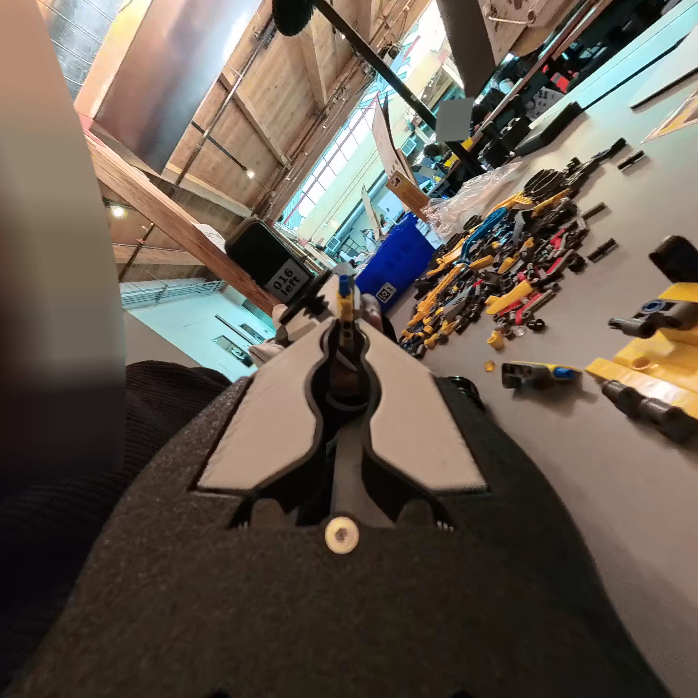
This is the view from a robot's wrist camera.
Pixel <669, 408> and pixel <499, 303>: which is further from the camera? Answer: pixel <499, 303>
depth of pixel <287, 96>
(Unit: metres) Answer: approx. 4.65 meters
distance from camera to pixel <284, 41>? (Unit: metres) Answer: approx. 3.79 meters
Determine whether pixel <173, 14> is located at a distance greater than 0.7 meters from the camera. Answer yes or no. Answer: yes
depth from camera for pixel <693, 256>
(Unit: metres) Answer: approx. 0.10 meters
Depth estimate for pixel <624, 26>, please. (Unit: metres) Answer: approx. 1.65 meters
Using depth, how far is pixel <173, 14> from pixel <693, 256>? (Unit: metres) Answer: approx. 2.98 meters
